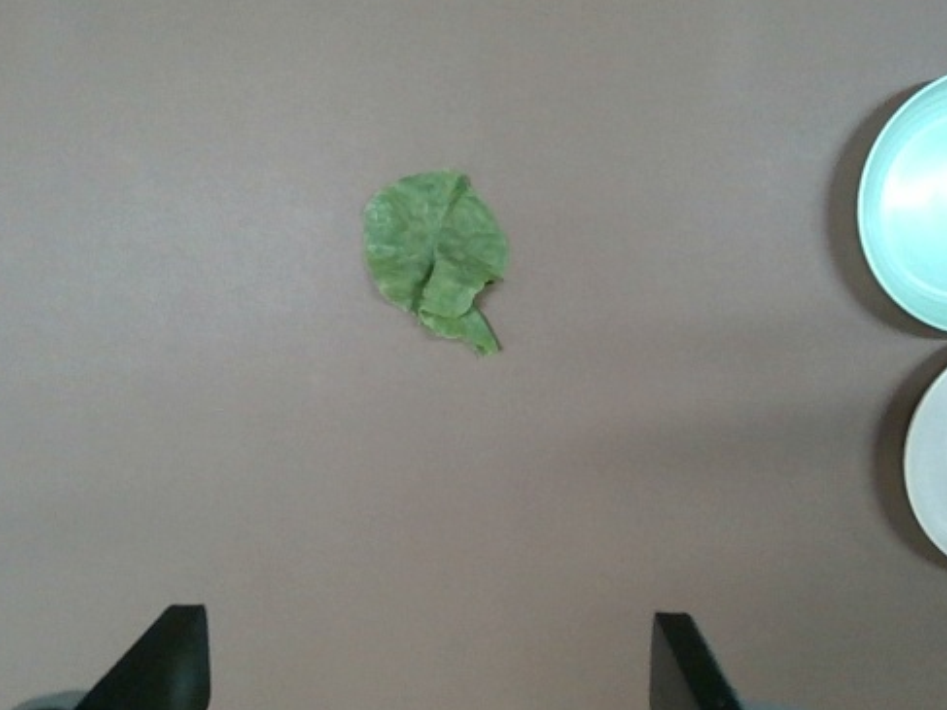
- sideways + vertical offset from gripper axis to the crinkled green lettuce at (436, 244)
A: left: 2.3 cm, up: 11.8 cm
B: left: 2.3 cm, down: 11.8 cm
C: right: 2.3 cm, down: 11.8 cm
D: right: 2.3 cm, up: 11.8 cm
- A
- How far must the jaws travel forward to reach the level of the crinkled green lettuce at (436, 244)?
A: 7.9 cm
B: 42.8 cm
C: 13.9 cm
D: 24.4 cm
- B
